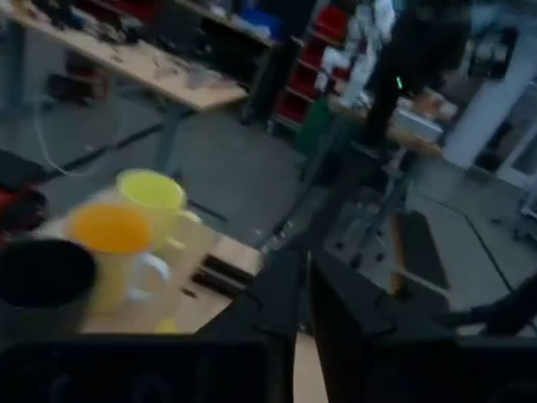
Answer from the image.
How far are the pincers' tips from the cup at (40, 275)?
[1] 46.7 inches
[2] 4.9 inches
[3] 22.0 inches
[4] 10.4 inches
[4] 10.4 inches
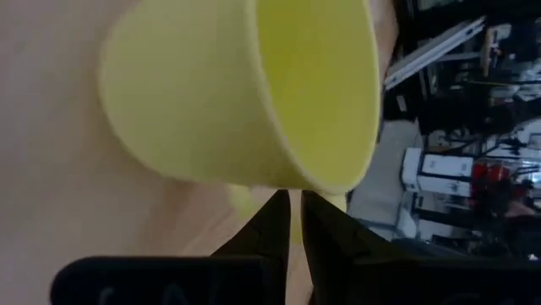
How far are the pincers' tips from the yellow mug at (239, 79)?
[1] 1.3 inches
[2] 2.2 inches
[2] 2.2 inches
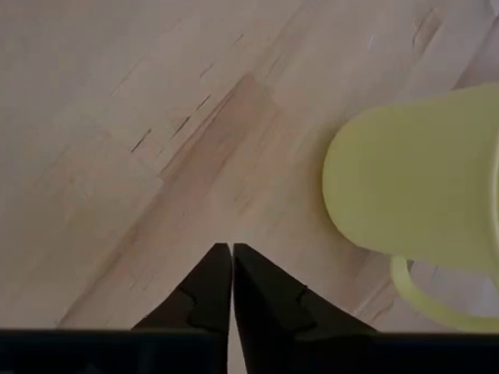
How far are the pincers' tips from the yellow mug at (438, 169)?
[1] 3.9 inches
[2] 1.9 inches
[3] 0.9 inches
[1] 3.9 inches
